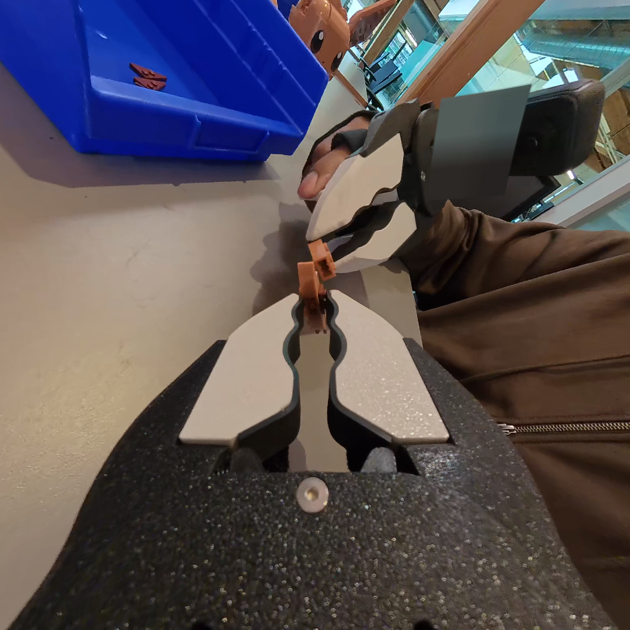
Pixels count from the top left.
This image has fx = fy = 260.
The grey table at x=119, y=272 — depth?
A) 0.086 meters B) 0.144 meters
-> B)
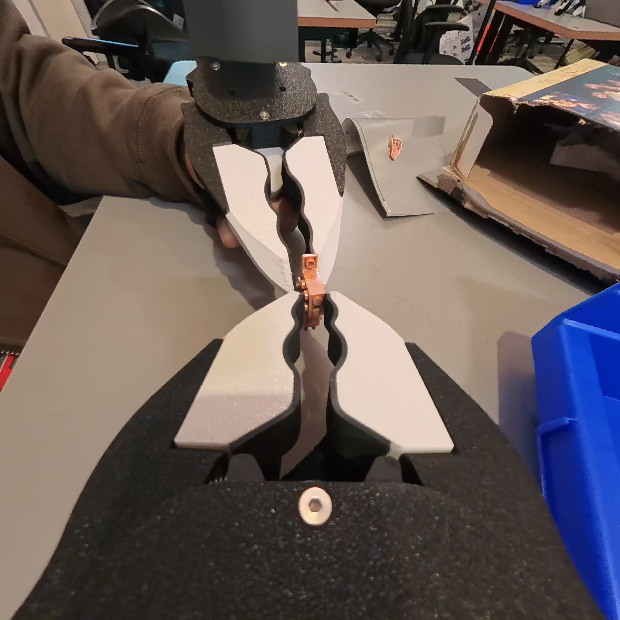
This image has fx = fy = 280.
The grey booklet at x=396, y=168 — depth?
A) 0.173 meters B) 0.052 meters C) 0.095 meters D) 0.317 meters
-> D)
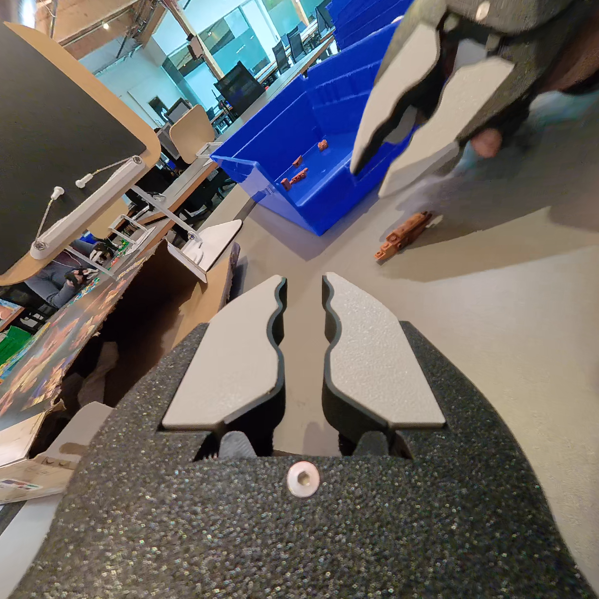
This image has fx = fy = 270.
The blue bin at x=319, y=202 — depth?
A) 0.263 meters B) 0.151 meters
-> A)
